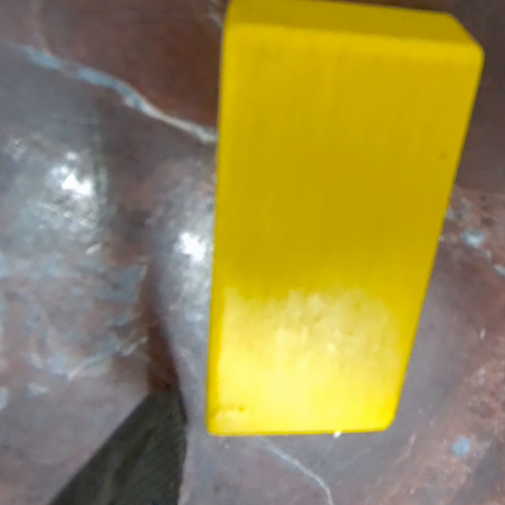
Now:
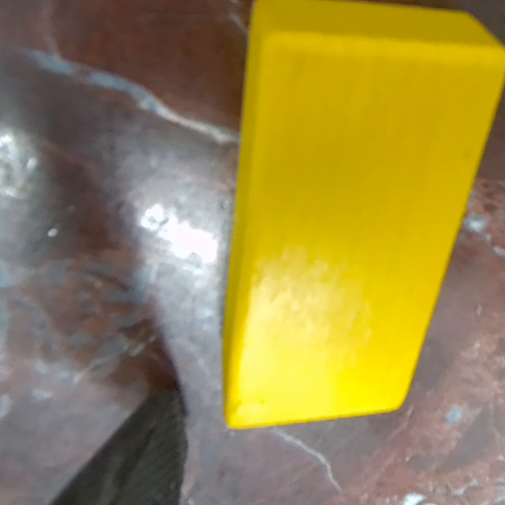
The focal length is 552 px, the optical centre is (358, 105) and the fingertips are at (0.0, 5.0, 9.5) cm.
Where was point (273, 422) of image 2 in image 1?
[255, 432]
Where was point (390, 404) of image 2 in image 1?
[380, 422]
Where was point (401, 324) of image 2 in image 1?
[384, 334]
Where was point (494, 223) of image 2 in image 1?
[494, 240]
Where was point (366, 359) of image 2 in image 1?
[348, 370]
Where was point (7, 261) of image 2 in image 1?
[3, 252]
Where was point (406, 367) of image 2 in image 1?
[393, 381]
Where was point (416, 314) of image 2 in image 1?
[399, 324]
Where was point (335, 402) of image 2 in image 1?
[319, 415]
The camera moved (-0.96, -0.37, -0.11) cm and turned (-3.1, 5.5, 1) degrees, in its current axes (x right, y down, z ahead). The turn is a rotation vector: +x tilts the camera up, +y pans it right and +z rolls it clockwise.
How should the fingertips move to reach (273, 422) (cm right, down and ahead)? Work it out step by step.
Match in image 1: (255, 432)
Lens distortion: small
Corrected for the turn = (255, 432) rotated by (3.1, -5.5, -1) degrees = (208, 402)
Parallax in x = 208 - 273 = -65 px
Pixels from centre = 208 - 358 = -150 px
Depth = (focal length · move right - pixels from centre · move ahead) / parallax = (552 · (-0.96) - (-150) · (-0.11)) / (-65) = (-529.92 - 16.5) / (-65) = -546.42 / (-65) = 8.4 cm
Right of the camera ≈ -1.3 cm
Down from the camera ≈ 4.5 cm
From the fingertips = (right, down, depth) - fingertips = (-1.3, 4.5, 8.4) - (0.0, 5.0, 9.5) = (-1.3, -0.5, -1.1) cm
Between the fingers? yes
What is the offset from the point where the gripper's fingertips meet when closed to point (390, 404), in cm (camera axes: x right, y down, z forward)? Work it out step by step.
Match in image 1: (380, 422)
Lens distortion: small
Corrected for the turn = (380, 422) rotated by (3.1, -5.5, -1) degrees = (332, 384)
Parallax in x = 332 - 390 = -58 px
Pixels from centre = 332 - 358 = -26 px
Depth = (focal length · move right - pixels from centre · move ahead) / parallax = (552 · (-0.96) - (-26) · (-0.11)) / (-58) = (-529.92 - 2.86) / (-58) = -532.78 / (-58) = 9.2 cm
Right of the camera ≈ 0.5 cm
Down from the camera ≈ 4.7 cm
From the fingertips = (right, down, depth) - fingertips = (0.5, 4.7, 9.2) - (0.0, 5.0, 9.5) = (0.5, -0.3, -0.3) cm
Between the fingers? yes
